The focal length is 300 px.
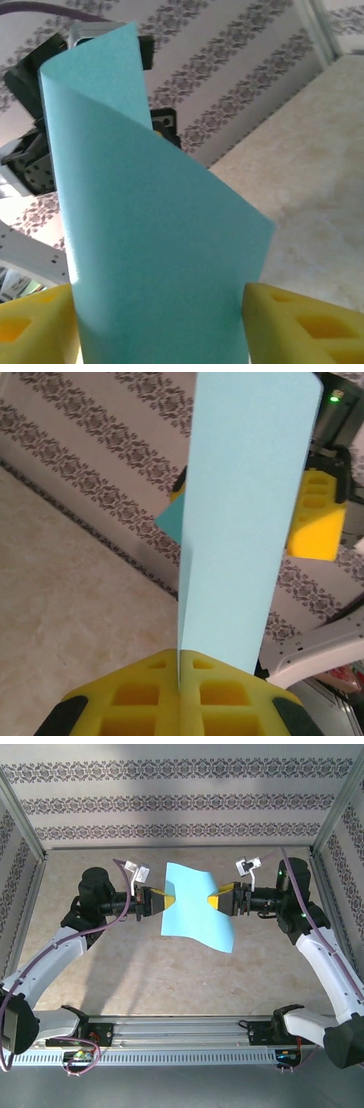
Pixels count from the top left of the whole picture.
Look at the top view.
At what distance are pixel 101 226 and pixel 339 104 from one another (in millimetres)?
711

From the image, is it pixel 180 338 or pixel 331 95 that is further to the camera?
pixel 331 95

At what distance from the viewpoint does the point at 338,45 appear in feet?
2.642

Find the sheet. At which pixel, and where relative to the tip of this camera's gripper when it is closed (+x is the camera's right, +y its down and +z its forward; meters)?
(147, 242), offset (-0.003, -0.021, -0.017)

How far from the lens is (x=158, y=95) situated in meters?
0.758

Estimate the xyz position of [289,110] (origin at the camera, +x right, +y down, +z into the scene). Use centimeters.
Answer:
(26.8, -17.8, 76.0)

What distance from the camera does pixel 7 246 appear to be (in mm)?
443

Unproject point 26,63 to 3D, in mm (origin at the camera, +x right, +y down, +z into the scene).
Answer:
(-137, -104, 252)

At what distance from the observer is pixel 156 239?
7.6cm

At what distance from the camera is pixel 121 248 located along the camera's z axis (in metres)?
0.074

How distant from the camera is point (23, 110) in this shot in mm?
676

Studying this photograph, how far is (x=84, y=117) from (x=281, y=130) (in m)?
0.715

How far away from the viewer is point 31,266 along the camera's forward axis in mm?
450

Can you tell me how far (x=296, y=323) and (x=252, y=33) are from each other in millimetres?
823

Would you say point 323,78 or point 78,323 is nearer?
point 78,323

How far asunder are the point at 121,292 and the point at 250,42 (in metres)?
0.820

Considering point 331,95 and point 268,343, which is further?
point 331,95

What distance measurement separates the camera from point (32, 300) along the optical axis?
75 mm
